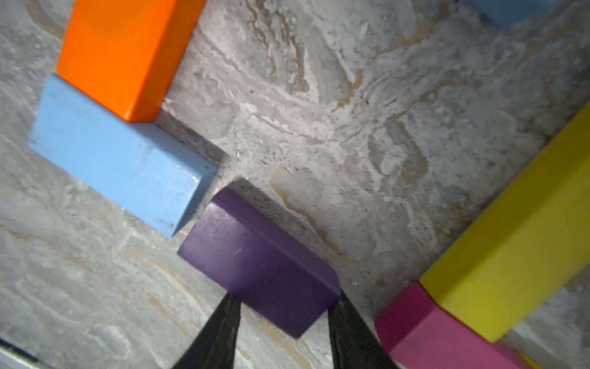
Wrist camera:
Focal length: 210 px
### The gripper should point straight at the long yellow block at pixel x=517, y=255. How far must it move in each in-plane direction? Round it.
right by 8 cm, then up by 3 cm

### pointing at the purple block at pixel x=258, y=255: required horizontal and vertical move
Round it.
left by 1 cm, then up by 3 cm

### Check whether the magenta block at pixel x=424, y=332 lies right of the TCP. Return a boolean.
true

